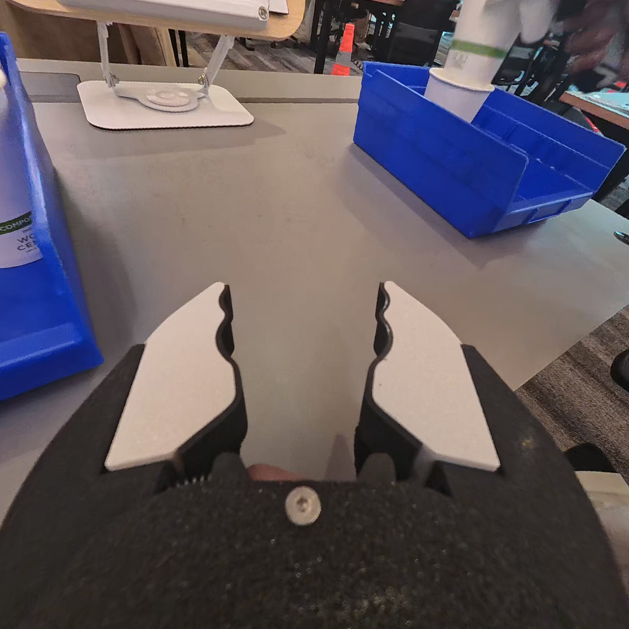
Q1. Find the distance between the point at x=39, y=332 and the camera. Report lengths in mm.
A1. The point at x=39, y=332 sits about 137 millimeters away.

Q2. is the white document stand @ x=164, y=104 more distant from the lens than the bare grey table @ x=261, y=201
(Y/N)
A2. Y

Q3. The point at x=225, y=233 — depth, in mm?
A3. That's 280 millimeters.

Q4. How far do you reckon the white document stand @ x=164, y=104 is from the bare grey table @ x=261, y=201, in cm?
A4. The distance is about 25.3 centimeters.

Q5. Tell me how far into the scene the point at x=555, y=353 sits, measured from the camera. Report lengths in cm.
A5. Roughly 26.6 centimeters.

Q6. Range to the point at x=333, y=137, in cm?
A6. Close to 46.9 centimeters.

